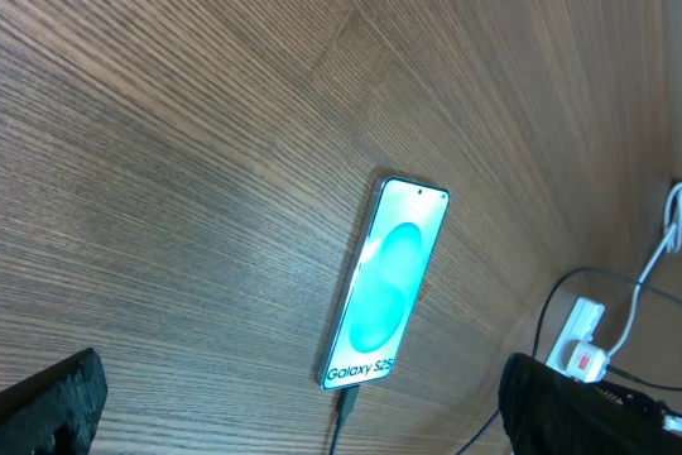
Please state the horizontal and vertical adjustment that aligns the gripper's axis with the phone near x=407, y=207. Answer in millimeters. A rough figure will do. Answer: 62 right and 29 down
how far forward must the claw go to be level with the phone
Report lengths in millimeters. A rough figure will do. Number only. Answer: 166
